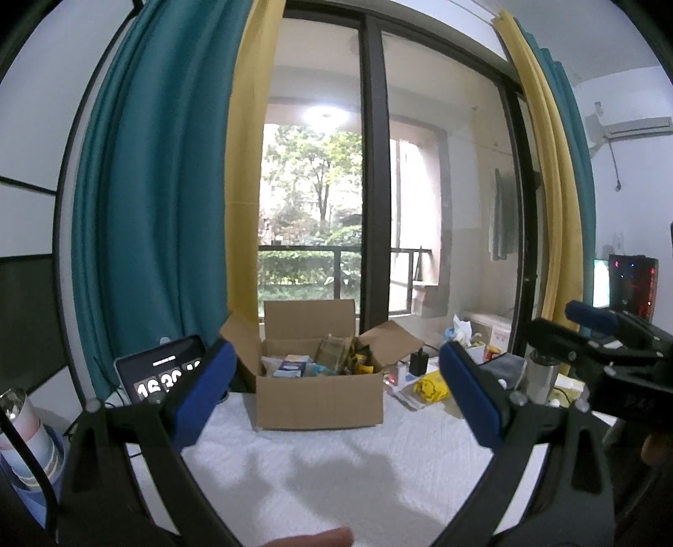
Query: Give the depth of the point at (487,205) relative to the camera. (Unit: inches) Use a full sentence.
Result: The distance from the camera to the point at (487,205) is 36.2 in.
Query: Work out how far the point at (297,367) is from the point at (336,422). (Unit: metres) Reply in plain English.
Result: Straight-line distance, the point at (297,367) to the point at (336,422): 0.140 m.
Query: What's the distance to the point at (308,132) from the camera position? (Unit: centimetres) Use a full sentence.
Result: The point at (308,132) lies at roughly 69.8 cm from the camera.
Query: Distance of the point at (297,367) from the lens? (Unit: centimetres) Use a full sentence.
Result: The depth of the point at (297,367) is 49.7 cm.
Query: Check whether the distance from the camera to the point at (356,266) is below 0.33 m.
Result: Nope.
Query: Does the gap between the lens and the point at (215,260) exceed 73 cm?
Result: Nope.
